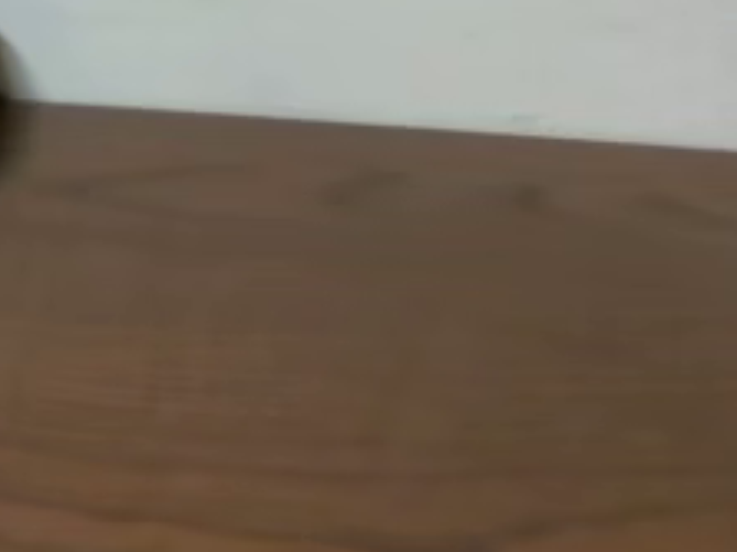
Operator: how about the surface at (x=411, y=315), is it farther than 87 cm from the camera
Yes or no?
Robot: no
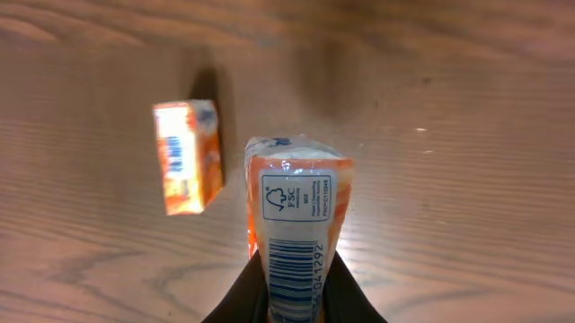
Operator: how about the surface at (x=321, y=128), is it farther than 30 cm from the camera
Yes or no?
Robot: no
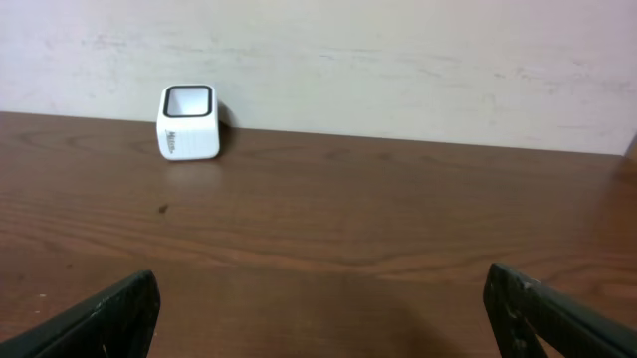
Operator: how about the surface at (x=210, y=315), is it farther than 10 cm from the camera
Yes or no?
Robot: yes
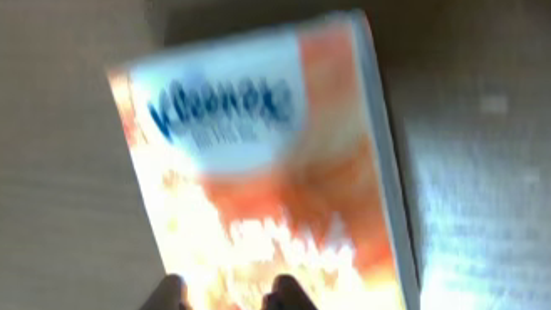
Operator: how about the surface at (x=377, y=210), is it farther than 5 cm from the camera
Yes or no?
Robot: yes
